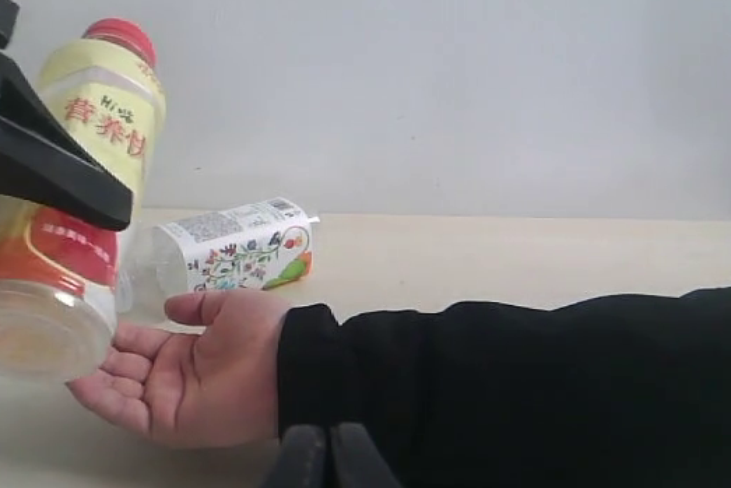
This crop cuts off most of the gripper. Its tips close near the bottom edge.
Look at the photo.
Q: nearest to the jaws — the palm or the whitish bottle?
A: the palm
